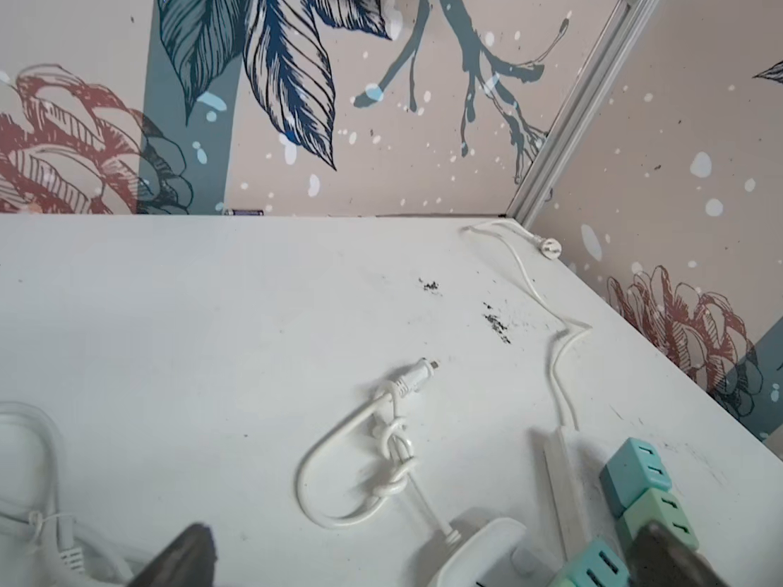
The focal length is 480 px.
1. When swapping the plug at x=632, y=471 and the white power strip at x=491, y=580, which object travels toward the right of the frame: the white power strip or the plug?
The white power strip.
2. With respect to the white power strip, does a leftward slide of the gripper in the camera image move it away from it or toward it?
Away from it.
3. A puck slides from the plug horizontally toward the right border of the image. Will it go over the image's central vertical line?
No.
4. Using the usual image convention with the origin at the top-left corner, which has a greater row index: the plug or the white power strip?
The white power strip.
